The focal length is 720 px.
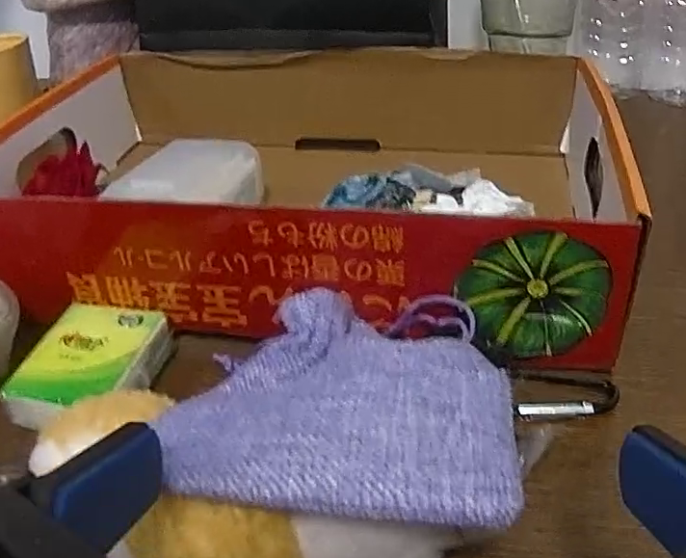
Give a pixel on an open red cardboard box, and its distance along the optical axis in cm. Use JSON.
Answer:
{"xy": [352, 261], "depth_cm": 27.2}

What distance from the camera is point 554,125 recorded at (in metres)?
0.45

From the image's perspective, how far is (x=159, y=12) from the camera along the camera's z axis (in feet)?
1.88

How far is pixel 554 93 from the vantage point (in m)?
0.44

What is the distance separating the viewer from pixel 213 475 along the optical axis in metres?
0.16

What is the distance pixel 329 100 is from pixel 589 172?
0.19 metres

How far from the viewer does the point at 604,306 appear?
0.26m

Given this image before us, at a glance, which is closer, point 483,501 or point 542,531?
point 483,501

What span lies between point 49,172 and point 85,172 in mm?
22

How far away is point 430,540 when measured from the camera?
183 millimetres

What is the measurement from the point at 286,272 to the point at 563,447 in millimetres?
125

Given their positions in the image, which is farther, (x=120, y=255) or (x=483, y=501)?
(x=120, y=255)

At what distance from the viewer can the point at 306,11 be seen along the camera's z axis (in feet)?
1.79

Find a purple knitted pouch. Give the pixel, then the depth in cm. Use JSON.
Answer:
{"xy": [362, 418], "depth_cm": 17.4}

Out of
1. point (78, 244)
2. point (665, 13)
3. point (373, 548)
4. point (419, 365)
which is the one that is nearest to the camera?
point (373, 548)

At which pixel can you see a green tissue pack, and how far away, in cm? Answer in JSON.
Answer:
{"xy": [88, 350], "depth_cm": 28.1}

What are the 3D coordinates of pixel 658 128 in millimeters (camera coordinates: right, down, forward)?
(246, -118, 515)

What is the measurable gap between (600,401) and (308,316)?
0.12 metres

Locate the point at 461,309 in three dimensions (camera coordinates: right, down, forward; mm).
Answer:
(45, 12, 275)

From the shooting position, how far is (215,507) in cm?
16.2
